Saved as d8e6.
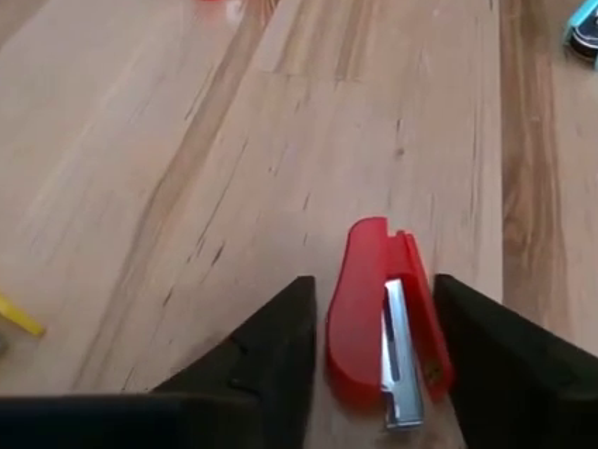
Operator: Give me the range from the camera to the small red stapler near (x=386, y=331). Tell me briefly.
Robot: Roughly 3.5 inches.
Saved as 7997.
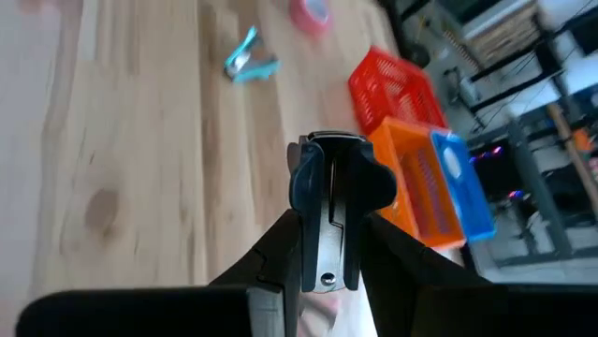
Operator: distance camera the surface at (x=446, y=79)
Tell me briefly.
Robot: I'd say 139.7 inches.
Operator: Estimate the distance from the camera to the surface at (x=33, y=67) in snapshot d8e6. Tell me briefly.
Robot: Around 6.0 inches.
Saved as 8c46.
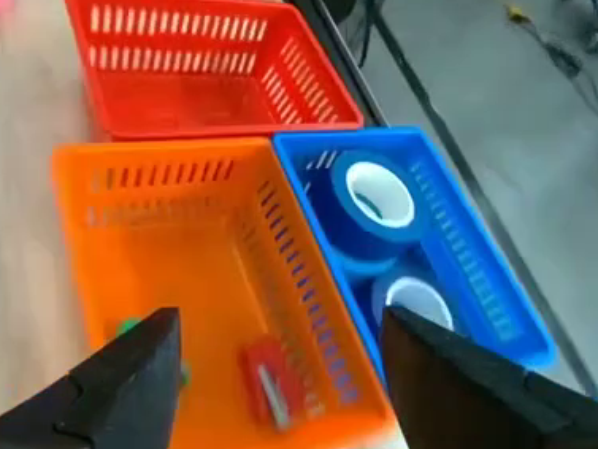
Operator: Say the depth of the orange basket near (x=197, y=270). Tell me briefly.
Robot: Somewhere near 10.8 inches.
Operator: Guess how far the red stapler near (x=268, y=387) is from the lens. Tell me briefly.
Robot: I'd say 9.4 inches.
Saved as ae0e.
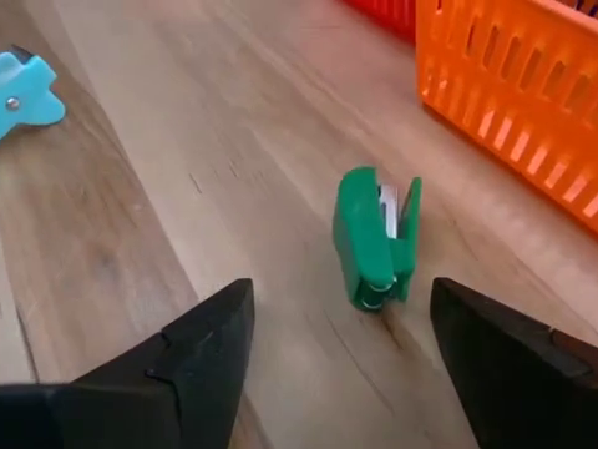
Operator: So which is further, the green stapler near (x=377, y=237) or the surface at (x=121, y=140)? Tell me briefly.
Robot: My answer is the surface at (x=121, y=140).
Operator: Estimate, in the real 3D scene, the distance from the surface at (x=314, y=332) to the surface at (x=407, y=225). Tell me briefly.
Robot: Looks like 1.5 inches.
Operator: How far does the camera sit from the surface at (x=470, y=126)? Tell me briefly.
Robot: It's roughly 5.6 inches from the lens.
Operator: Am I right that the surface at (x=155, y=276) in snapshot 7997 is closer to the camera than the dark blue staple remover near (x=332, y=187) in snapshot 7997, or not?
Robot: nope
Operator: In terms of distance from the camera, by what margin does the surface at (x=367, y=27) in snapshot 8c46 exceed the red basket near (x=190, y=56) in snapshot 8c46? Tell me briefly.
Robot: Depth difference is 70.8 inches.
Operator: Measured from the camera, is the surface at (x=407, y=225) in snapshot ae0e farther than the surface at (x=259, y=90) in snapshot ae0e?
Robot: nope
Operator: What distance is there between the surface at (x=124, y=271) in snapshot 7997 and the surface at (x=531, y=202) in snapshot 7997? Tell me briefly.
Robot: I'd say 123.1 inches.
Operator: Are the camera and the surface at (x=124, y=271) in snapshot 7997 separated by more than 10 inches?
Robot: nope
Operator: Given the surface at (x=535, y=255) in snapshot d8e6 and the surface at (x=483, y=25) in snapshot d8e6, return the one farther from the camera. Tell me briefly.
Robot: Looks like the surface at (x=483, y=25) in snapshot d8e6.
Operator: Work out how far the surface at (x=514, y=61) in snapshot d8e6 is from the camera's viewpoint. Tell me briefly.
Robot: Maybe 5.6 inches.
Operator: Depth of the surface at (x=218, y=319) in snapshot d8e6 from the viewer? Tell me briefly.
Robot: It's about 4.1 inches away.
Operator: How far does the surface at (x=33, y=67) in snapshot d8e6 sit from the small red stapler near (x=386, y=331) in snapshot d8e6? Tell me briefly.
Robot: About 5.5 inches apart.
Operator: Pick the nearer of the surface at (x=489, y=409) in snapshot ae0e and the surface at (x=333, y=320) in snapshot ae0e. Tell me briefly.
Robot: Looks like the surface at (x=489, y=409) in snapshot ae0e.
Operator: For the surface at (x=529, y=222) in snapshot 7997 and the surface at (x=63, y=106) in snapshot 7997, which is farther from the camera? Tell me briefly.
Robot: The farther one is the surface at (x=529, y=222) in snapshot 7997.
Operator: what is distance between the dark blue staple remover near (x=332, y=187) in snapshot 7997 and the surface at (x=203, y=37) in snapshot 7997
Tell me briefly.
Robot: Best guess: 10.1 inches.
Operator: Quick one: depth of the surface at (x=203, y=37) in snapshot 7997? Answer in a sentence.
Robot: The camera is 11.4 inches from the surface at (x=203, y=37) in snapshot 7997.
